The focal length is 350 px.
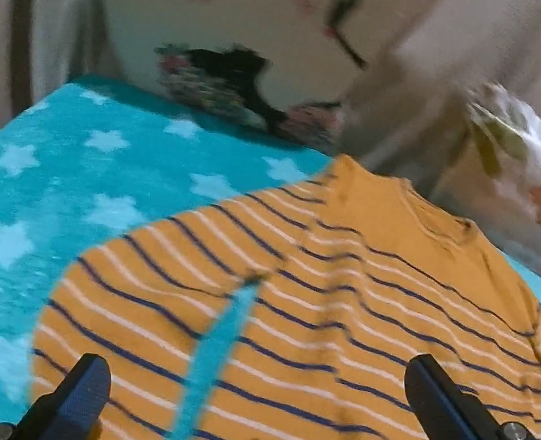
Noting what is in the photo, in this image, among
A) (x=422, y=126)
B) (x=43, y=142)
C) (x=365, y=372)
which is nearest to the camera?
(x=365, y=372)

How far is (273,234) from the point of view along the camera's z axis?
1.045 feet

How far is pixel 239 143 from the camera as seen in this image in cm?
43.5

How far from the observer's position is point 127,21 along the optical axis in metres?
0.358

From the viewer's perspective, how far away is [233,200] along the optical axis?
1.094 feet

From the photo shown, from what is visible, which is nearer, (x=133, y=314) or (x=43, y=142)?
(x=133, y=314)

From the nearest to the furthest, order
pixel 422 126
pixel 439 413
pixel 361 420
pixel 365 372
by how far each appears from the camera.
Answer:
1. pixel 439 413
2. pixel 361 420
3. pixel 365 372
4. pixel 422 126

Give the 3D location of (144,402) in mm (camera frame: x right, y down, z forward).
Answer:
(-84, 120, 198)

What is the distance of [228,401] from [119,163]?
0.269 meters

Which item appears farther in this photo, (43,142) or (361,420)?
(43,142)

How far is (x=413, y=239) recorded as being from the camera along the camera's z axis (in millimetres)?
402

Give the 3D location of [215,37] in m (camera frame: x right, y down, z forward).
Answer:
(-0.058, -0.203, 0.344)

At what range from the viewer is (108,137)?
37.6 cm

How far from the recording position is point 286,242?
0.316 metres

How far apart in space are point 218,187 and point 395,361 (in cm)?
24.9

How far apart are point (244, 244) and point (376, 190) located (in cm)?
21.7

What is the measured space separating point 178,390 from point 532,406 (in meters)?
0.382

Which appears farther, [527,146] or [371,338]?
[527,146]

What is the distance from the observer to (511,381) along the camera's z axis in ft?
0.980

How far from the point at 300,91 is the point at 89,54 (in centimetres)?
33.7

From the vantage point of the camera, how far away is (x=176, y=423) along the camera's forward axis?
199 millimetres

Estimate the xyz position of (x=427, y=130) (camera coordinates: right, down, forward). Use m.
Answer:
(0.225, -0.132, 0.457)

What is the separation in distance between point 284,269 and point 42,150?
0.974ft
